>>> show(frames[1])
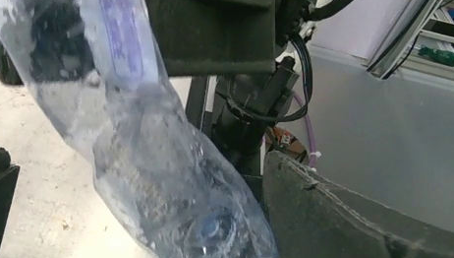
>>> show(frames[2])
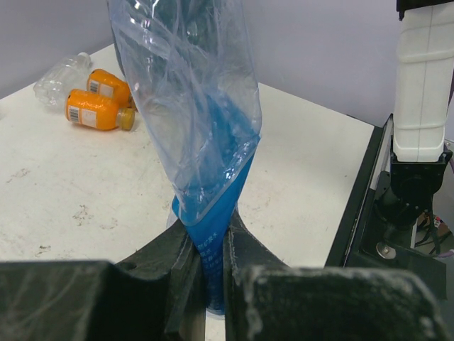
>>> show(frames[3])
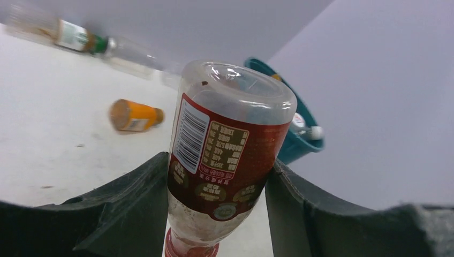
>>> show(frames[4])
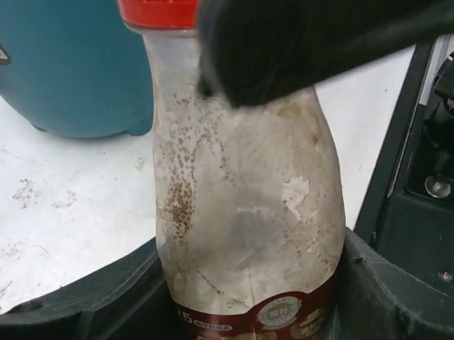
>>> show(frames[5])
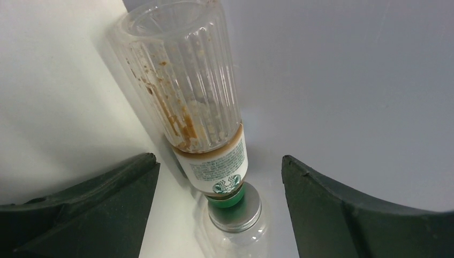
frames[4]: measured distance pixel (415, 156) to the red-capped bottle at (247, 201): 43.2 cm
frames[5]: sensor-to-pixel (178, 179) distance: 18.1 cm
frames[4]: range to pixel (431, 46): 57.2 cm
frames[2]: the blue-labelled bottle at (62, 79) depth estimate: 63.8 cm
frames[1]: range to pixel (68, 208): 44.2 cm
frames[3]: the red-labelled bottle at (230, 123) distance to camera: 9.2 cm
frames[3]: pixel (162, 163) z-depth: 11.9 cm
